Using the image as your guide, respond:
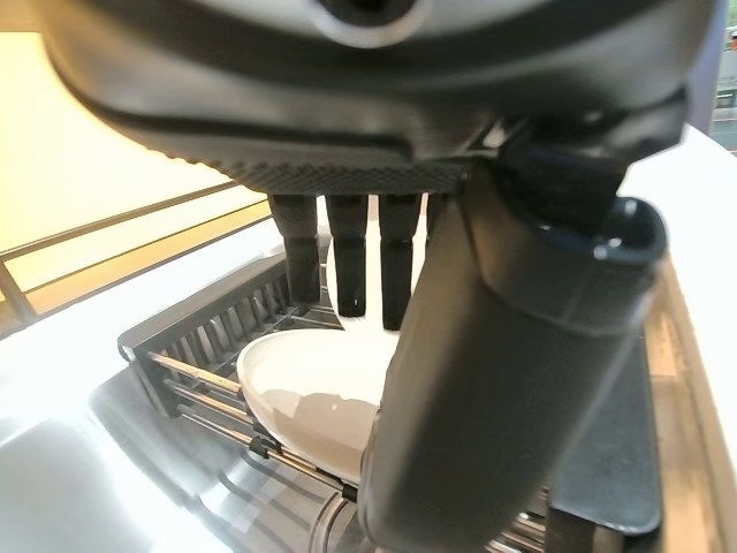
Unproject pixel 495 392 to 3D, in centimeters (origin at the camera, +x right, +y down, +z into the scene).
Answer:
(2.1, 1.8, 6.5)

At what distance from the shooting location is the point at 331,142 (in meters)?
0.055

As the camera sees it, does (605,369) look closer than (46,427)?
Yes

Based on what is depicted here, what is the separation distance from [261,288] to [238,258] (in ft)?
0.309

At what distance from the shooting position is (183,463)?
0.380 m

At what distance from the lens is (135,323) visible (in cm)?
35.2

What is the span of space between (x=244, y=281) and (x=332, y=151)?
0.382 m

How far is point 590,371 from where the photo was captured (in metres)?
0.061

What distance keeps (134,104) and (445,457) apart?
0.083 m

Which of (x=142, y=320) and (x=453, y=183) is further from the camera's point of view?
(x=142, y=320)

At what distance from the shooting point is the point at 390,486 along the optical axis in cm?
8.5

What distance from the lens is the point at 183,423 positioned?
0.370 metres

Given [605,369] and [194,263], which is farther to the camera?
[194,263]

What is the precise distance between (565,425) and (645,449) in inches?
4.20

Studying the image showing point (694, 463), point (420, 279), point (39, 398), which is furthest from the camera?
point (39, 398)

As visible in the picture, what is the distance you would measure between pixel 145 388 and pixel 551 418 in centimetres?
37.7

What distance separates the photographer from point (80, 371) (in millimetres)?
305

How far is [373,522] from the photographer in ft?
0.307

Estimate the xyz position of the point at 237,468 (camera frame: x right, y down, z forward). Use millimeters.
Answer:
(-176, 212, 431)

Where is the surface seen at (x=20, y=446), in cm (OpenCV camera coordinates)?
(-28.1, 11.8, 27.0)

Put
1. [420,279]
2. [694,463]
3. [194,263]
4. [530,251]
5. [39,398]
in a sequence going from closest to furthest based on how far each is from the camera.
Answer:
[530,251] < [420,279] < [694,463] < [39,398] < [194,263]

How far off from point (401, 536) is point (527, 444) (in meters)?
0.045

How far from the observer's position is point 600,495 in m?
0.131
